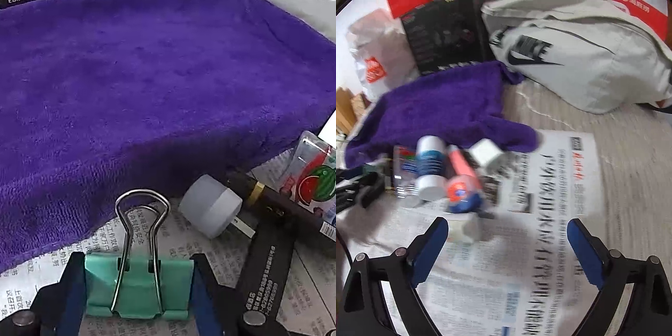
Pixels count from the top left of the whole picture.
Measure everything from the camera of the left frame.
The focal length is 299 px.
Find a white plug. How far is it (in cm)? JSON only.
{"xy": [211, 205], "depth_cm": 12.3}
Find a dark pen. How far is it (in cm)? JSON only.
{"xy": [294, 217], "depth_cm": 12.0}
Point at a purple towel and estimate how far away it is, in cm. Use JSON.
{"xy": [93, 120], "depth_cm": 17.1}
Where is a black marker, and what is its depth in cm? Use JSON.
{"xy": [268, 266], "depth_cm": 11.6}
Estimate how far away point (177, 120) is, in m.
0.173
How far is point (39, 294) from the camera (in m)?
0.086
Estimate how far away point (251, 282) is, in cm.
11.1
